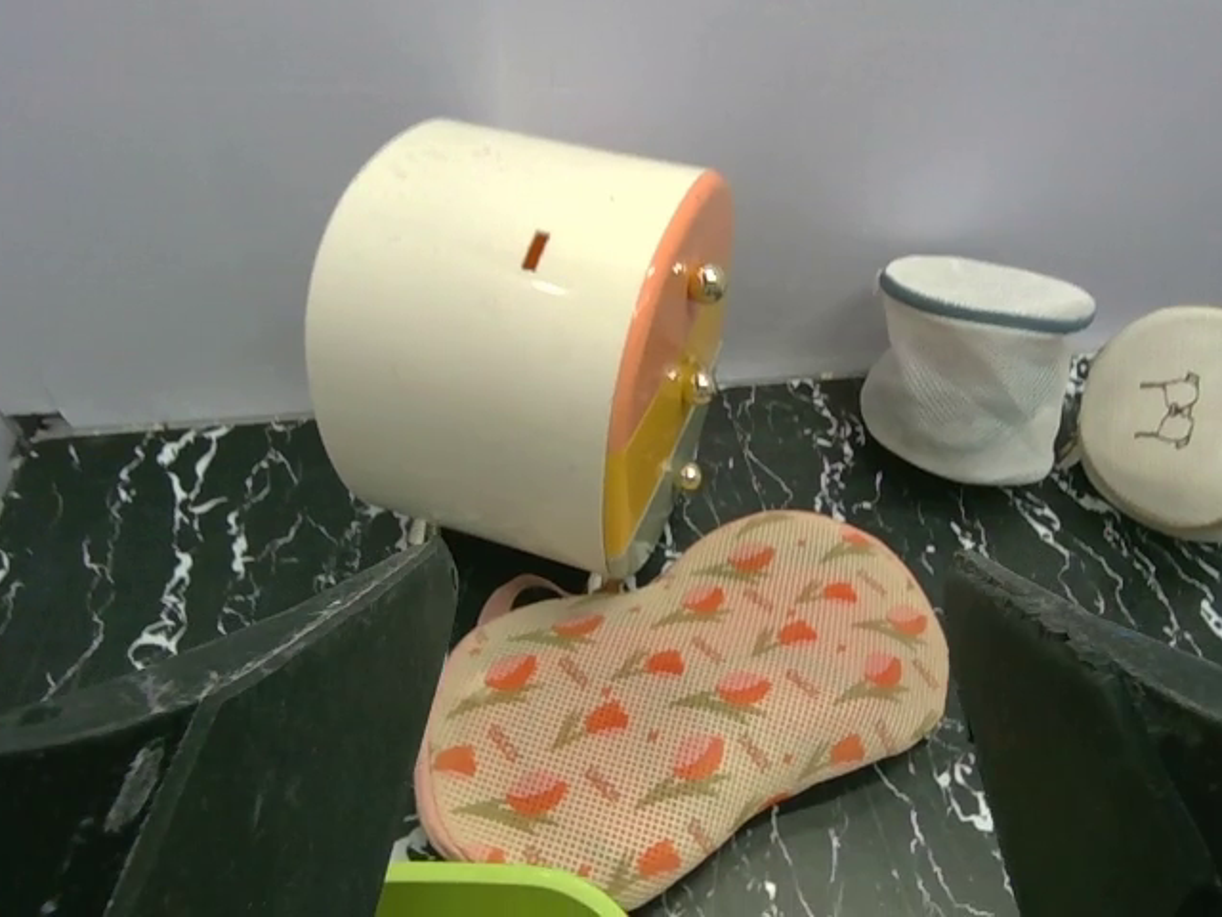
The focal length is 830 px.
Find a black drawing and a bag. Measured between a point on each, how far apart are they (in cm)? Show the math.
Black drawing: pixel (1177, 390), depth ~ 59.2 cm
Bag: pixel (965, 386), depth ~ 57.4 cm
Offset across the image ~ 16.0 cm
Depth offset = 59.2 - 57.4 = 1.8 cm
Straight-line distance = sqrt(offset across the image**2 + depth offset**2) = sqrt(16.0**2 + 1.8**2) = 16.1 cm
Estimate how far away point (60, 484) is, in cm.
55.9
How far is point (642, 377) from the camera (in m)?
0.397
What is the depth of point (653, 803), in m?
0.406
